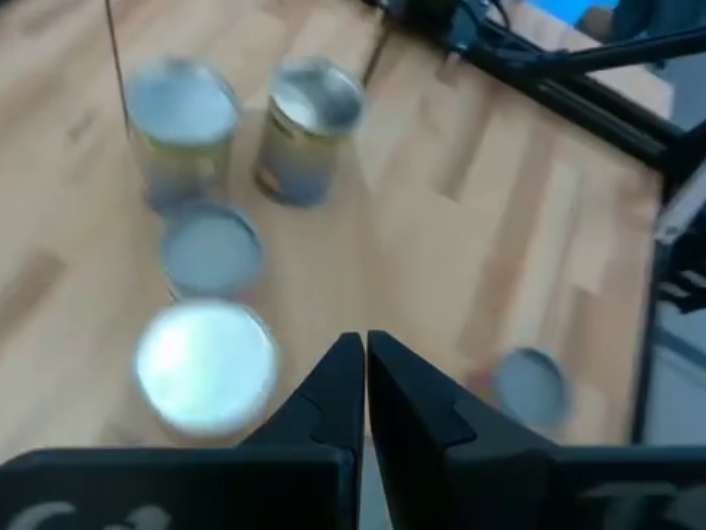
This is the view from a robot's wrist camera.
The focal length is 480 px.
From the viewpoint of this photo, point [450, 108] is 57 centimeters away.
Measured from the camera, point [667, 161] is 63 centimeters away.
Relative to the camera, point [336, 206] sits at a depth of 41 centimeters.
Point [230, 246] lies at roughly 31 centimeters from the camera.
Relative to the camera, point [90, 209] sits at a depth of 39 centimeters.
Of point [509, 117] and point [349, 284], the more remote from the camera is point [509, 117].
